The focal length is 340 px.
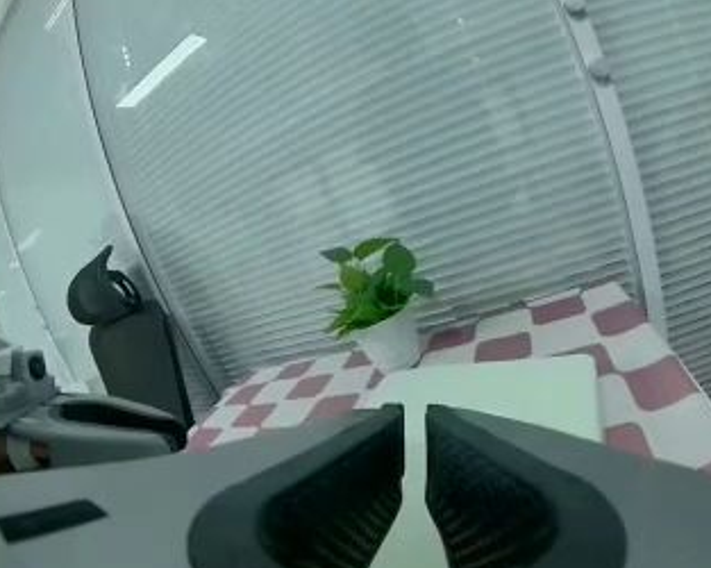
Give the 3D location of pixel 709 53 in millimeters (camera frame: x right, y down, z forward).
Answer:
(556, -352, 293)

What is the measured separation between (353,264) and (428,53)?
38.5 cm

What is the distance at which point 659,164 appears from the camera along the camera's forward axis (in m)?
0.398

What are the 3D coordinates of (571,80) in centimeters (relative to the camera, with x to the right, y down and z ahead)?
(33.8, -31.9, 41.7)

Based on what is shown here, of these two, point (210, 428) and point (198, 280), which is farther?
point (198, 280)

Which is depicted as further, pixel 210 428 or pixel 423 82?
pixel 210 428

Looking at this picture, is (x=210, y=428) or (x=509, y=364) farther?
(x=210, y=428)

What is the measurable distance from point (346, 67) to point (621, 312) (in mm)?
598

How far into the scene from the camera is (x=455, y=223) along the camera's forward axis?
1.902 feet

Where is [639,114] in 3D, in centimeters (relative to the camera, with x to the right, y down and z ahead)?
(44.0, -25.6, 38.4)

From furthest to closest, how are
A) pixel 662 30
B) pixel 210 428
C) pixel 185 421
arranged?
pixel 185 421, pixel 210 428, pixel 662 30

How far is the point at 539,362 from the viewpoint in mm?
319

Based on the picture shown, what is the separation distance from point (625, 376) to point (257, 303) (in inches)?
28.53

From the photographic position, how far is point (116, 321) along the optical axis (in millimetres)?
907

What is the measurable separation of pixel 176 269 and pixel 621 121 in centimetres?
102.3

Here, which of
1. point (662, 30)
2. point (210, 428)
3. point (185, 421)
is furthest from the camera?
point (185, 421)

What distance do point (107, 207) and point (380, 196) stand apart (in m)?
0.823

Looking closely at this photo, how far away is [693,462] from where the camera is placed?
18.0 centimetres

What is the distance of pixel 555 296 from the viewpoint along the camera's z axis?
0.529 m

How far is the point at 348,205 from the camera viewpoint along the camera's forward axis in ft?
2.091

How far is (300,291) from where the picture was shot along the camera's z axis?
75.1cm

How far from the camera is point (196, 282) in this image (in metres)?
0.866

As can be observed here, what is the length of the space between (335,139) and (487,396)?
1.634 feet
